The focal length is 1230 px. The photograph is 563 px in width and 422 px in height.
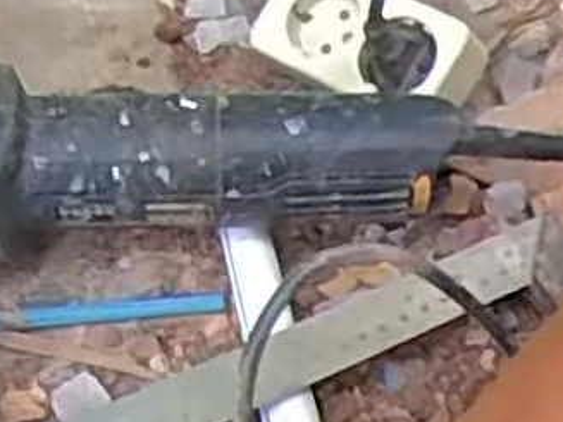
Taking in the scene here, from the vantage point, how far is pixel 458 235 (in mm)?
559

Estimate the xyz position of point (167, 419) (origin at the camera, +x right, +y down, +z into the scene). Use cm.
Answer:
(-4.2, 7.7, 44.8)

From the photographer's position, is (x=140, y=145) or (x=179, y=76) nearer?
(x=140, y=145)

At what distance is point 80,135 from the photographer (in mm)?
494

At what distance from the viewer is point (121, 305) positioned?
0.531 m

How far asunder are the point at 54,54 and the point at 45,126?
16.0 cm

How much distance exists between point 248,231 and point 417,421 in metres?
0.106

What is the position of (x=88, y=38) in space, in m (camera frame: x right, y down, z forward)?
(-0.103, -0.092, 0.653)

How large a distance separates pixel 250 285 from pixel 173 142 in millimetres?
77

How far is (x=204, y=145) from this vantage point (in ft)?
1.617

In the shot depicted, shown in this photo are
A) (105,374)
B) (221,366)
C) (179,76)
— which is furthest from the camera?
(179,76)

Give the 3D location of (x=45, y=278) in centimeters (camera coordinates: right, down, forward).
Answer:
(-10.6, 3.0, 54.8)

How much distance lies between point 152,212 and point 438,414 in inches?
5.60

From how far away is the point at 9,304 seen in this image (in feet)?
1.762

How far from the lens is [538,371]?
273 millimetres

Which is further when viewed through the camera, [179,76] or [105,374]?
[179,76]

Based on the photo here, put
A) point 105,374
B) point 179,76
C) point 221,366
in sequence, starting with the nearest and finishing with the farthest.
point 221,366
point 105,374
point 179,76

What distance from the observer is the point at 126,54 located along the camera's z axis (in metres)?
0.643

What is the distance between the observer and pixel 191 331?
52.4 centimetres

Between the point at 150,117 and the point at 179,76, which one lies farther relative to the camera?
the point at 179,76

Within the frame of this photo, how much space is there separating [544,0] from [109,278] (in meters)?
0.296

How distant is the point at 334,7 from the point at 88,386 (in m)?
0.231

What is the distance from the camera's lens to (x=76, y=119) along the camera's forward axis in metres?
0.496
